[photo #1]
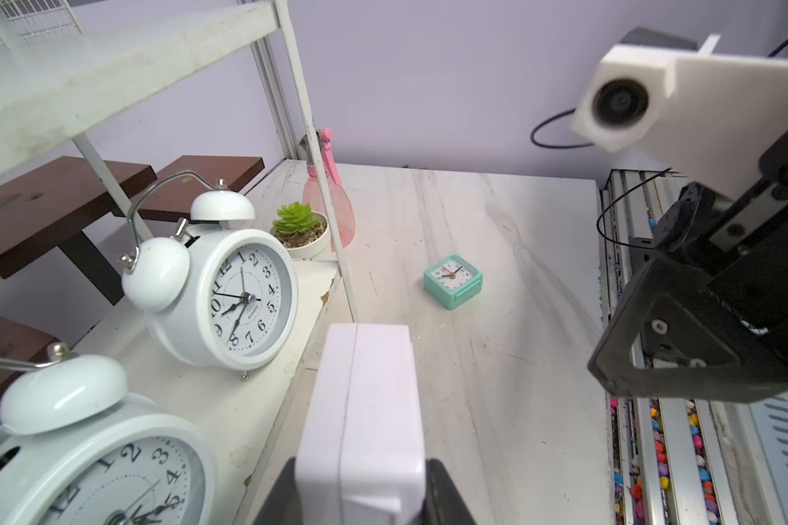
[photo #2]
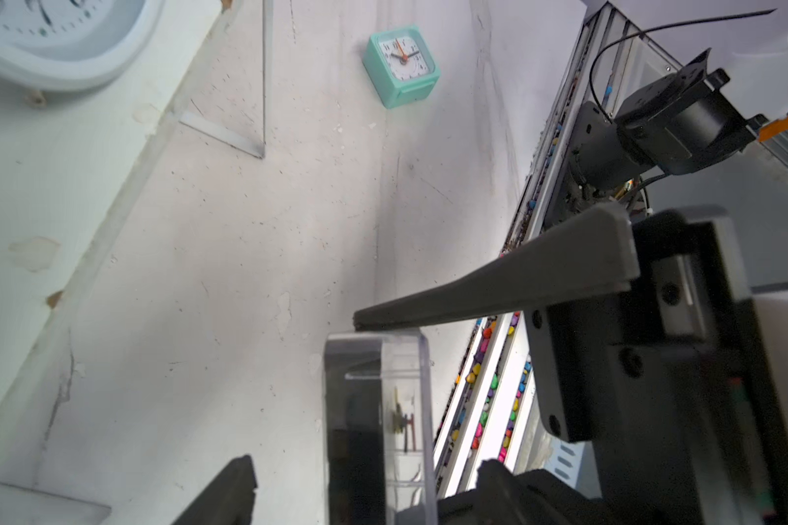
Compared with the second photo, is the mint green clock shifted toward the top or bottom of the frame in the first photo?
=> Bottom.
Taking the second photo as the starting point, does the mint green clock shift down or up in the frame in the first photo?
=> Down.
